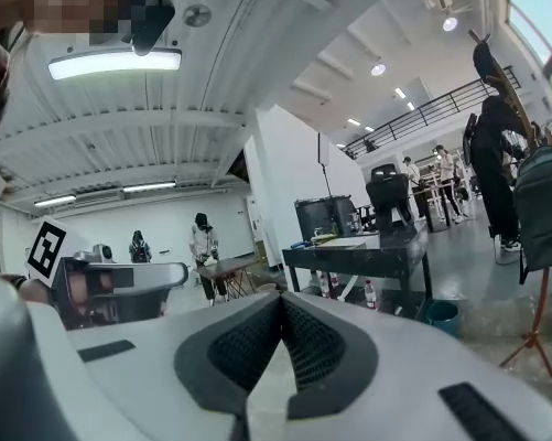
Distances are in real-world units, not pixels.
The segment joining pixel column 267, row 270 and pixel column 150, row 293 has a length of 3.1m.
The scene depth at pixel column 187, row 256 is 4.5m.
Seen from the camera, pixel column 267, row 270 lies at a depth of 3.1m.
Pixel column 187, row 256 and pixel column 230, row 222 sit about 1.7m from each other.
Along the camera's viewing axis, pixel column 249, row 172 is 3.0m out.
Pixel column 230, row 222 lies at roughly 5.3m from the camera.
The camera sees pixel column 292, row 202 at a depth of 2.1m.
